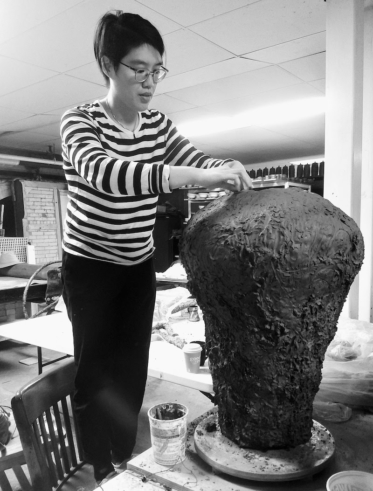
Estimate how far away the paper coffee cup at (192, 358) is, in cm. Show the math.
Edges: (193, 343), (190, 372)
Real size ≈ 12.2 cm
Apparent size = √((193 − 190)² + (372 − 343)²) = 29 px
Focal length ≈ 380 px
Distance = focal length × real size / apparent size = 380 × 12.2 / 29 = 159.9 cm
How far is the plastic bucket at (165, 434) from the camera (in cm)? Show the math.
Edges: (166, 403), (174, 465)
Real size ≈ 16.8 cm
Apparent size = √((174 − 166)² + (465 − 403)²) = 63 px
Distance = focal length × real size / apparent size = 380 × 16.8 / 63 = 101.3 cm
